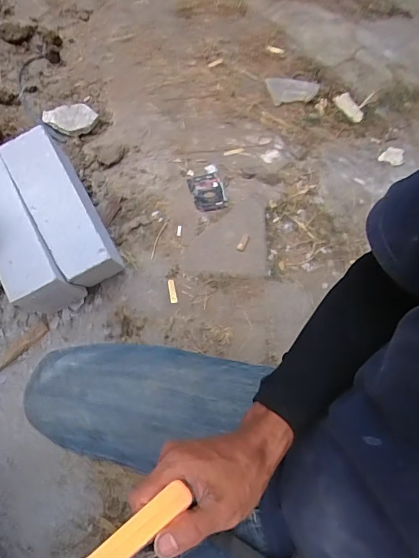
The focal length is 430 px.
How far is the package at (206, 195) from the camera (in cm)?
108.7
